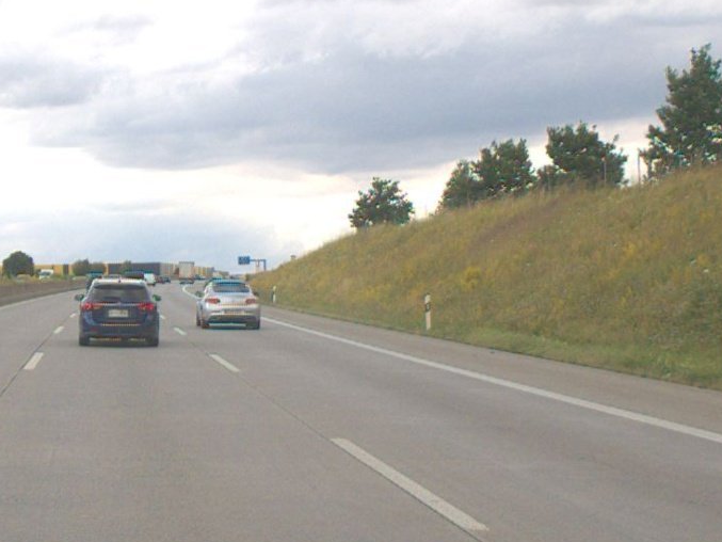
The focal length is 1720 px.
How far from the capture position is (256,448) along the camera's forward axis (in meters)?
15.3

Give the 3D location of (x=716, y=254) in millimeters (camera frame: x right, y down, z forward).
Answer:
(9026, -412, 45819)

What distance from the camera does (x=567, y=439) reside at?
55.4 ft

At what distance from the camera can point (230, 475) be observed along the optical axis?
523 inches

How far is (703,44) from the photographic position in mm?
82397

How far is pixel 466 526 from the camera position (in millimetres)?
10715

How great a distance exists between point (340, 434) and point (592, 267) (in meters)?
38.5

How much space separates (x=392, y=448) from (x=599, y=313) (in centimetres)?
3203

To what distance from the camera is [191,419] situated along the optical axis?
60.1 feet

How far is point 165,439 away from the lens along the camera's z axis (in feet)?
53.2

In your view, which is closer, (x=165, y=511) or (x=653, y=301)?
(x=165, y=511)

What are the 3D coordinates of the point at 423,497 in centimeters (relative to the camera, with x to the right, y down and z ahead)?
(43, 151, 1223)

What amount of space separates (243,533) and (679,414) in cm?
1086

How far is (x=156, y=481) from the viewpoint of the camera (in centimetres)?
1266

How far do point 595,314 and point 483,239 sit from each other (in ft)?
101

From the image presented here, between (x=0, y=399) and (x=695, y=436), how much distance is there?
831 centimetres

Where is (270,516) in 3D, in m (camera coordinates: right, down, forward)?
(-0.58, 1.49, 11.00)

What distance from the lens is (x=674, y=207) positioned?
2250 inches

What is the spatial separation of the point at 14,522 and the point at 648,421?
10.1m
